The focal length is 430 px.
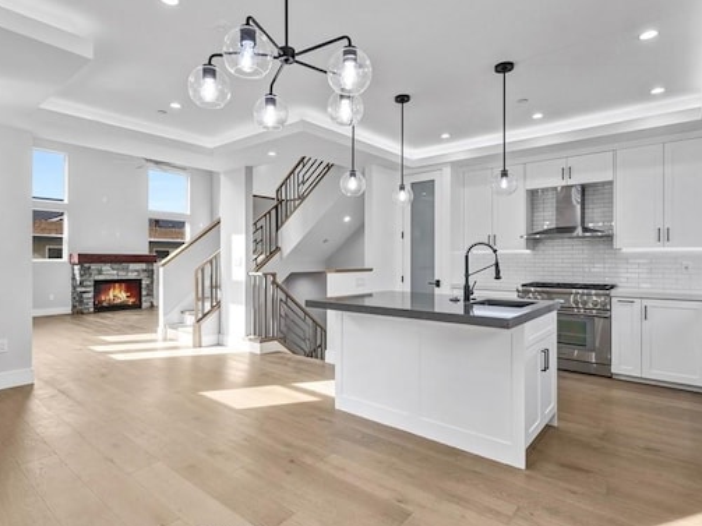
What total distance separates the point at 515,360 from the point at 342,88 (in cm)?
189

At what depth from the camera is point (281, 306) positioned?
732 cm

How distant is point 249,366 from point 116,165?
7895 mm

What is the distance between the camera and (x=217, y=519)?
2.16m

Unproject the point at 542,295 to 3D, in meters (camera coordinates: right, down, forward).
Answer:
(2.26, 0.37, 5.16)

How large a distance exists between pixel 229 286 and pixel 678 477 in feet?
17.9

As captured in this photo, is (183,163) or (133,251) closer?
(183,163)

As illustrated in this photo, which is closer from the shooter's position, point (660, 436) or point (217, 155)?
point (660, 436)

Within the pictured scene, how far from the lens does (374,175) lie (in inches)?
234

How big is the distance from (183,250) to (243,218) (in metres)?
2.00

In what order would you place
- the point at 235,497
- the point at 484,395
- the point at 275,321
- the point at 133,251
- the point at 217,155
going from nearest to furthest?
the point at 235,497, the point at 484,395, the point at 217,155, the point at 275,321, the point at 133,251

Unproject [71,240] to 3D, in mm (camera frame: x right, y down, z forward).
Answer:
(-6463, -525, 9964)

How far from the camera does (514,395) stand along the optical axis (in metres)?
2.69

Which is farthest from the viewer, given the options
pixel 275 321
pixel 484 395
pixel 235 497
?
pixel 275 321

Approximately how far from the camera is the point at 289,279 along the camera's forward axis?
8.80 m

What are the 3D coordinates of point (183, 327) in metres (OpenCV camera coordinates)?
(-2.74, 1.04, 7.10)

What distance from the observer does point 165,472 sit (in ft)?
8.59

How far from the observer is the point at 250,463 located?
8.95 feet

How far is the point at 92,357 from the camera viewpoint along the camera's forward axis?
5.59m

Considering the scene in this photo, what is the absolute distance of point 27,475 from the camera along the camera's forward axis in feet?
8.43

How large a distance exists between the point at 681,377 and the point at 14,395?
6356mm

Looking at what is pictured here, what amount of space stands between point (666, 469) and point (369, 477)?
181cm

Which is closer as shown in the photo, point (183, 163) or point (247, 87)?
point (247, 87)
